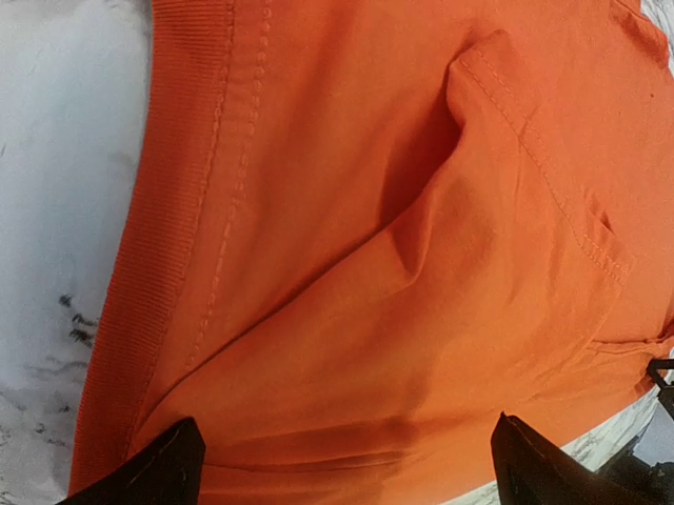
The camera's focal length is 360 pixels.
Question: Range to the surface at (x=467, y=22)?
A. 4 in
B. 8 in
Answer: A

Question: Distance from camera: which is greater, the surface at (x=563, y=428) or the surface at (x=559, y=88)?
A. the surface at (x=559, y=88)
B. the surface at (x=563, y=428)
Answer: B

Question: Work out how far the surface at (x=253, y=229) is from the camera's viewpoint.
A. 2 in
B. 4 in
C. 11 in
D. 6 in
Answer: B

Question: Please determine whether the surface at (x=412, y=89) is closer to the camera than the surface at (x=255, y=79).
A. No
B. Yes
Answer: A

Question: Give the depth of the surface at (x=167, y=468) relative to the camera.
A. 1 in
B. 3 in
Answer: B

